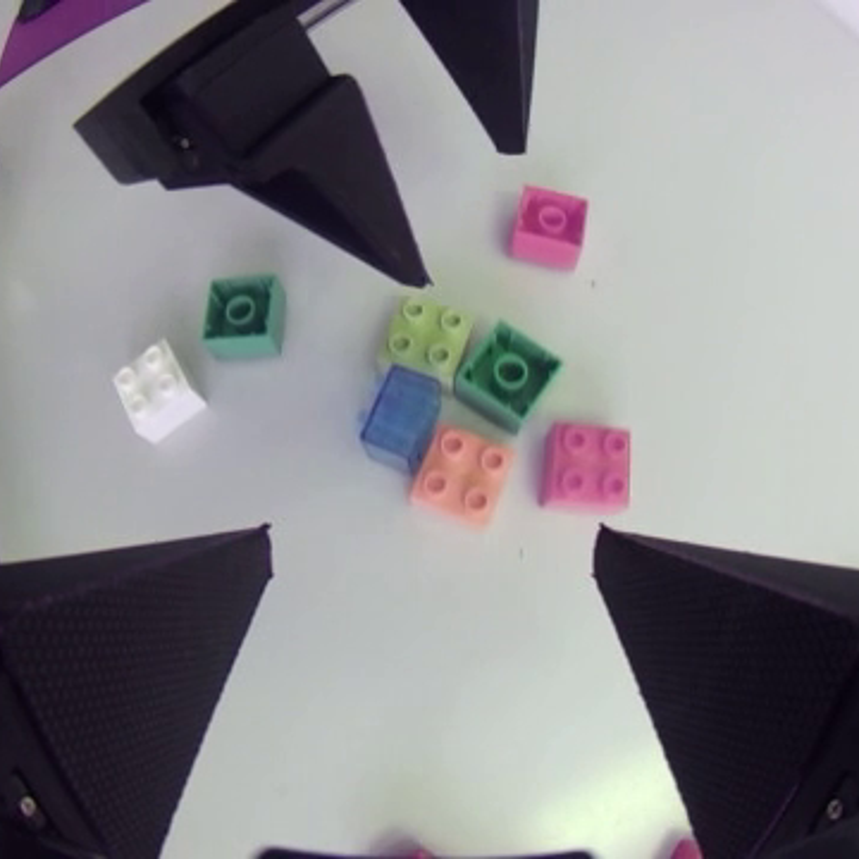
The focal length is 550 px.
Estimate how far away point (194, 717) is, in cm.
7.5
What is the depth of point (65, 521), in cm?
20.8
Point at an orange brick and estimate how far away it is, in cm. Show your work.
Position in the image: (456, 473)
Edge pixels: (424, 460), (502, 490)
Apparent size = √((502 − 424)² + (490 − 460)²) = 84 px
Real size ≈ 3.1 cm
Depth = focal length × real size ÷ apparent size = 550 × 3.1 ÷ 84 = 20.3 cm
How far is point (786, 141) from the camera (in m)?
0.292
